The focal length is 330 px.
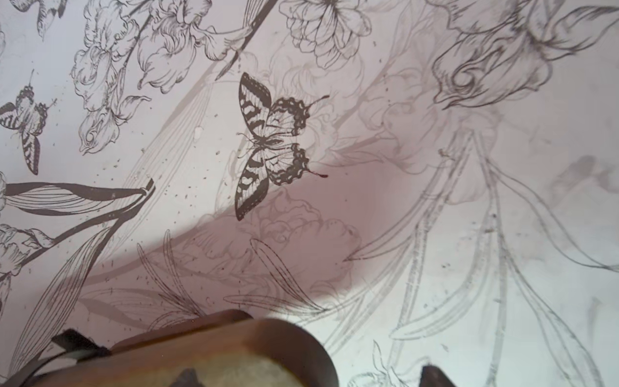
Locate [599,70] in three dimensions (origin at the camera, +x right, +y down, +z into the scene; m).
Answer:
(0.133, -0.052, 0.153)

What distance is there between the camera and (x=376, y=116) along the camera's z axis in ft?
0.62

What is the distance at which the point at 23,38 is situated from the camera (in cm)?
32.7

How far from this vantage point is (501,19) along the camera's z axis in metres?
0.17

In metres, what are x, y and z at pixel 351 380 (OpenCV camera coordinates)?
(0.024, 0.098, 0.183)

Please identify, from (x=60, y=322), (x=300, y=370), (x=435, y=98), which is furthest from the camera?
(x=60, y=322)

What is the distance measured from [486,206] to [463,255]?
2.5cm

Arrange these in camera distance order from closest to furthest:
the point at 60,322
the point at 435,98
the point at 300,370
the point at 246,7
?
1. the point at 300,370
2. the point at 435,98
3. the point at 246,7
4. the point at 60,322

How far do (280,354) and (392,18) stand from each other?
0.571 feet

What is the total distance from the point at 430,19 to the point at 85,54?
0.28m

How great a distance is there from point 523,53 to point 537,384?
0.483 ft

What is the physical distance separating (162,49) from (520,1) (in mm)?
236

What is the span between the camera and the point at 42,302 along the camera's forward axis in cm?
28.7

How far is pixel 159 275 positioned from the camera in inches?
9.46

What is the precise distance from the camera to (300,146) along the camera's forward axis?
20.6cm

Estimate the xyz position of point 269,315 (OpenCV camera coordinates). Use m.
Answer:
(-0.025, 0.071, 0.206)

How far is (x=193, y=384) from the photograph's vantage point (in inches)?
3.52

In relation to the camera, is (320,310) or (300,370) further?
(320,310)

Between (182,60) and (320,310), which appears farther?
(182,60)

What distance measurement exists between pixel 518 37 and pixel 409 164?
77 mm

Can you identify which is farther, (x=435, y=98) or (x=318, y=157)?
(x=318, y=157)

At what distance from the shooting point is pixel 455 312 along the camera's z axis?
0.547 feet

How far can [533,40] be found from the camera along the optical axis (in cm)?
16.4
